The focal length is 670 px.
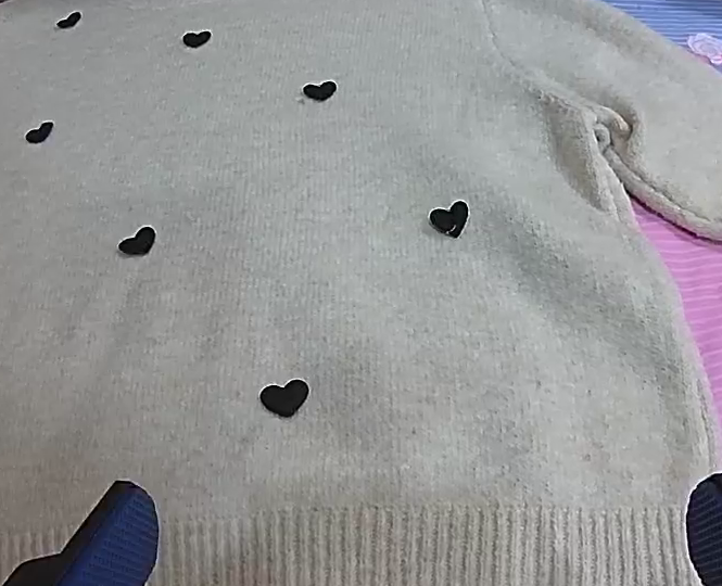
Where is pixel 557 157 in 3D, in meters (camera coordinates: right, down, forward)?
(0.101, -0.071, 0.333)

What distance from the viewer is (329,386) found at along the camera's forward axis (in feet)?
0.846

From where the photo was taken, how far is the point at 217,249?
30.6 centimetres

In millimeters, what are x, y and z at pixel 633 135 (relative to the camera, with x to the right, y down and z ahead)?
(146, -86, 333)

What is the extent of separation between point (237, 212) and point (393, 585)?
0.189 meters

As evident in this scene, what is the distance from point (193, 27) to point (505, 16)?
0.210m

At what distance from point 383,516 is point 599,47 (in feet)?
1.091

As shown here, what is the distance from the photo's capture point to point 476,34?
0.407m

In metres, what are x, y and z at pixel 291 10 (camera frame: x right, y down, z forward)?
(-0.050, -0.190, 0.423)

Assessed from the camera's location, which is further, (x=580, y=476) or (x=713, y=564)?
(x=580, y=476)

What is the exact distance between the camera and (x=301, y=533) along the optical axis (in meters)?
0.220

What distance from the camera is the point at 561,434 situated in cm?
24.0

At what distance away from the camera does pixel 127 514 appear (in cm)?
10.3

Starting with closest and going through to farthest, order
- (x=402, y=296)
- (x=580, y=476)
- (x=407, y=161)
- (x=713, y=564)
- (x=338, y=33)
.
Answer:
(x=713, y=564)
(x=580, y=476)
(x=402, y=296)
(x=407, y=161)
(x=338, y=33)

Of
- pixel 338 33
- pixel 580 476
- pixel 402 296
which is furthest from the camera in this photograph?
pixel 338 33

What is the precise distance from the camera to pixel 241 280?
293 millimetres

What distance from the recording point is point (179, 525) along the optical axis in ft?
0.736

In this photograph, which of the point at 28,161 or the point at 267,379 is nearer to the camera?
the point at 267,379

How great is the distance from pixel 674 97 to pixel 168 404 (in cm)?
33.5

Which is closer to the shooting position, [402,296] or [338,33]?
[402,296]

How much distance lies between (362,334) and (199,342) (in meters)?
0.068

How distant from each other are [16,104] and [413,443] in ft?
1.099

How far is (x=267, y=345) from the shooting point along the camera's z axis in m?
0.272
